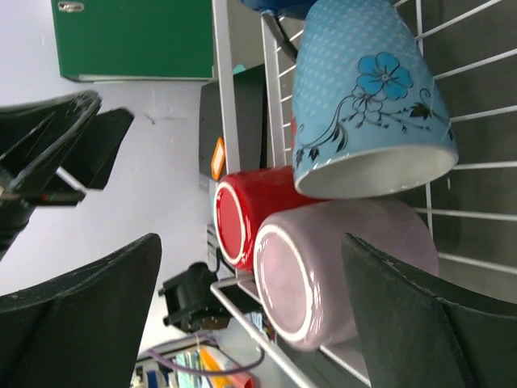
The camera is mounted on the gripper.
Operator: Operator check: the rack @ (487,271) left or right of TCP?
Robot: right
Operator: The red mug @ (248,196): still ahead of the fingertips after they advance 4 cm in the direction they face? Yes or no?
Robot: yes
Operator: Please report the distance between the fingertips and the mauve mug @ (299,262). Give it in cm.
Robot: approx. 3.4 cm
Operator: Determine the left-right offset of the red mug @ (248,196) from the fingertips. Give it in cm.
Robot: 0.4 cm to the left
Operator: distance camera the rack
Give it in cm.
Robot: approx. 20.5 cm
